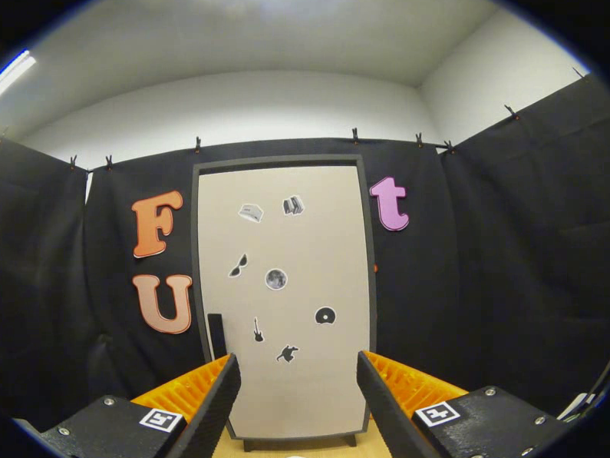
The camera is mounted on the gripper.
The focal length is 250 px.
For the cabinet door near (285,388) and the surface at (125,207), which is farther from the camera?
the surface at (125,207)
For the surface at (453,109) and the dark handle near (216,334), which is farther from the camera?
the surface at (453,109)
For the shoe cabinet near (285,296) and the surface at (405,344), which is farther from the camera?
the surface at (405,344)
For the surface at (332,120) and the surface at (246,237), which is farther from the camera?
the surface at (332,120)
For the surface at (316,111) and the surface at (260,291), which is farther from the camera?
the surface at (316,111)
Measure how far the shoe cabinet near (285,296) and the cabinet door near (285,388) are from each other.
roughly 24.7 cm
